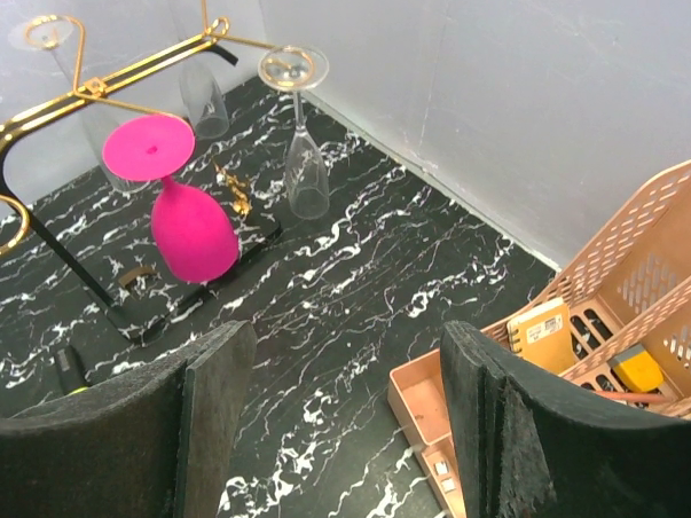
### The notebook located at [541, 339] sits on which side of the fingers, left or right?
right

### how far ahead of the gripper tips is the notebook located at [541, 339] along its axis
19.1cm

